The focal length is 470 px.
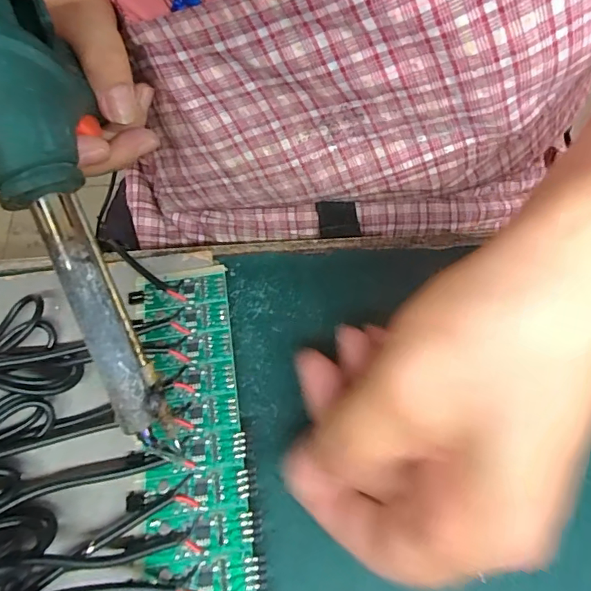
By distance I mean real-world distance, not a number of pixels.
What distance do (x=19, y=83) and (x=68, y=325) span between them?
111 millimetres

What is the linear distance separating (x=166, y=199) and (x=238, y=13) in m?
0.136

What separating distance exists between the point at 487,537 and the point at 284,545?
0.084 metres

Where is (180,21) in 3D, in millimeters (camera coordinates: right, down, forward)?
(-53, -126, 194)

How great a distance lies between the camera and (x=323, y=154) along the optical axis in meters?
0.248

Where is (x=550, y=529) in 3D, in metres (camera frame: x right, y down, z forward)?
(0.068, 0.060, 0.143)

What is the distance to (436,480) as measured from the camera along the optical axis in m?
0.148

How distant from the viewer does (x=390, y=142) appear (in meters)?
0.240

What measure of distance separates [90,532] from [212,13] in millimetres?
212

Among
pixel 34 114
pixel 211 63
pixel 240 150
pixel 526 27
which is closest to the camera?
pixel 34 114

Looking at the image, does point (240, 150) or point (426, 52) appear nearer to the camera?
point (426, 52)

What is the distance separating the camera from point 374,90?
20.6 centimetres

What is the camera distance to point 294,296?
0.775 feet

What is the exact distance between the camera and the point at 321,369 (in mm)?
191

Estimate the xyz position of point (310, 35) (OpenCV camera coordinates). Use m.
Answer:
(0.007, -0.115, 0.189)

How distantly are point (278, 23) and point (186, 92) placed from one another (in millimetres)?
62

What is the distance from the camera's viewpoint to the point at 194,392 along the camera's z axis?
205mm

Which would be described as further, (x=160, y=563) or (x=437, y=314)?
(x=160, y=563)

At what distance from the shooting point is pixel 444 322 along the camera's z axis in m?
0.140

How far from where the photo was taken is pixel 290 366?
223mm

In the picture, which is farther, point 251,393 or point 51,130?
point 251,393

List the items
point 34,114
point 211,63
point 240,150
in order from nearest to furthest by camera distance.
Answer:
point 34,114
point 211,63
point 240,150

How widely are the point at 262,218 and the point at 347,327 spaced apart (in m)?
0.150
